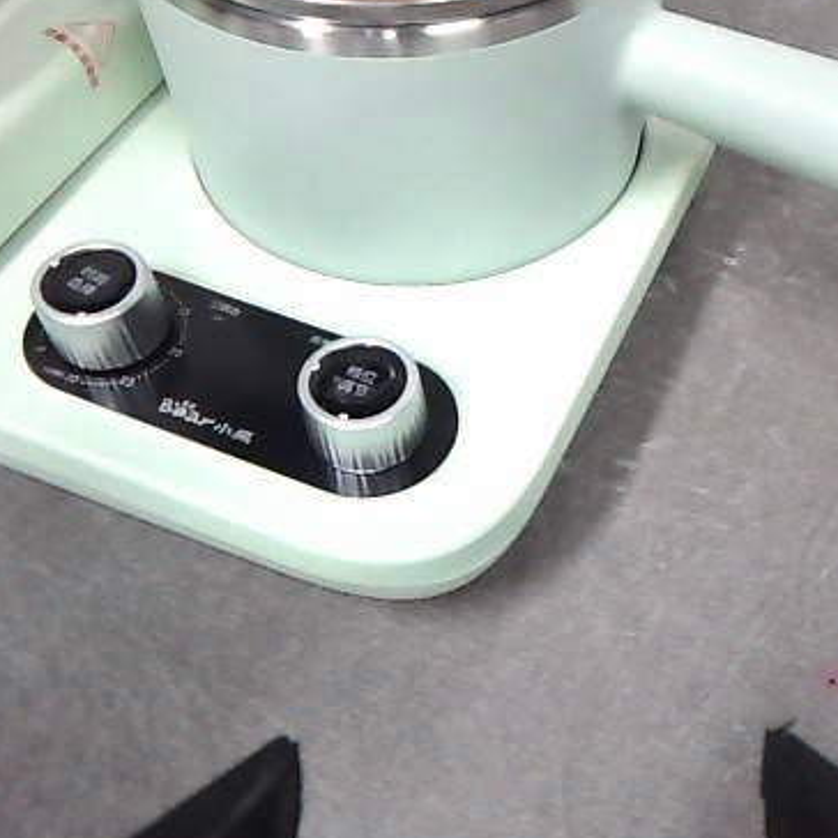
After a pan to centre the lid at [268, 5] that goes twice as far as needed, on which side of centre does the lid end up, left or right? right
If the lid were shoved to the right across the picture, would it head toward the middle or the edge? the middle
